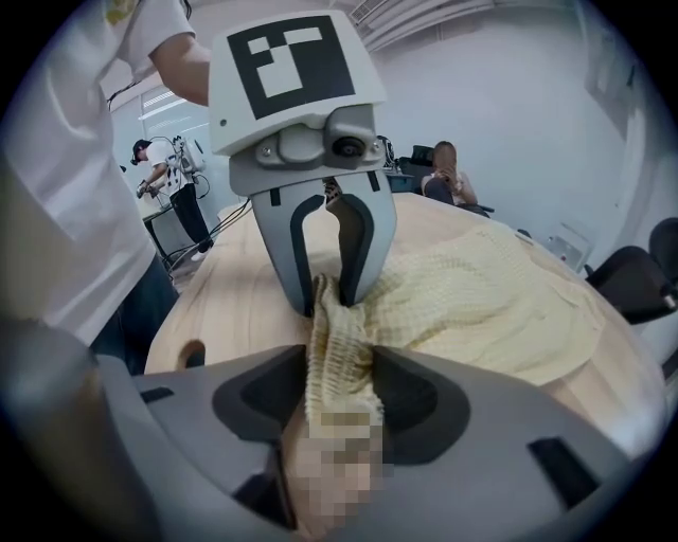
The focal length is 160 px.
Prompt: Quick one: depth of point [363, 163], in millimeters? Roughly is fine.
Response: 89mm

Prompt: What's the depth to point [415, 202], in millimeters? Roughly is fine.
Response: 468mm

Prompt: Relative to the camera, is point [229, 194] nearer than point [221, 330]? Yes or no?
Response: no

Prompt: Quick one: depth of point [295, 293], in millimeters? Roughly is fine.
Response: 108mm

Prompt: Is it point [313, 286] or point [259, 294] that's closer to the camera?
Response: point [313, 286]

